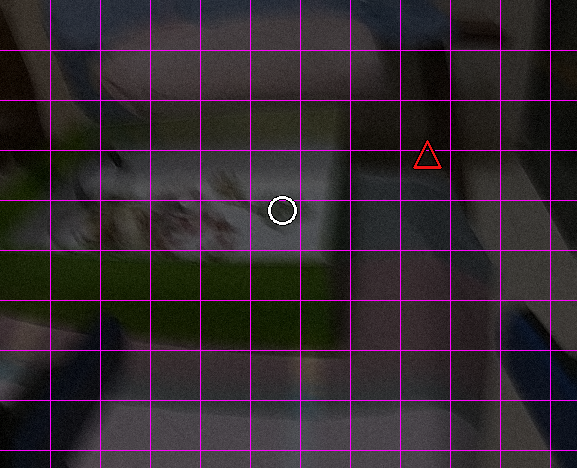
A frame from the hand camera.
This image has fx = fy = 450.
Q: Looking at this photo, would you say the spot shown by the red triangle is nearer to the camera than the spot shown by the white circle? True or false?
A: False.
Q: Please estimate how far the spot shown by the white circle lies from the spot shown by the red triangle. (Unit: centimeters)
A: The distance from the spot shown by the white circle to the spot shown by the red triangle is 99.6 centimeters.
